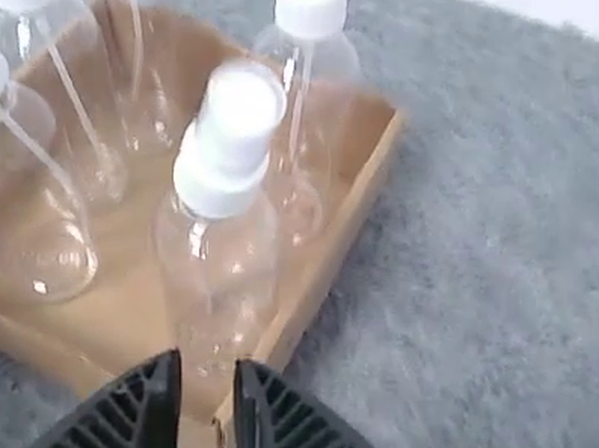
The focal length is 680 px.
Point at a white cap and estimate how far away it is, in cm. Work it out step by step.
Pixel: (222, 160)
Opposite edges: (189, 126), (268, 152)
Size in the image = √((268 - 189)² + (152 - 126)²) = 83 px
Real size ≈ 2.1 cm
Distance from the camera = focal length × real size / size in the image = 680 × 2.1 / 83 = 17.2 cm
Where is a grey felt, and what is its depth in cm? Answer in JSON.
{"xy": [518, 334], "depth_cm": 29.7}
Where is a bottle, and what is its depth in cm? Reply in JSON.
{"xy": [52, 237], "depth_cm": 30.8}
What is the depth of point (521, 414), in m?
0.278
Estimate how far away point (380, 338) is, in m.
0.294
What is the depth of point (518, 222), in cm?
32.9
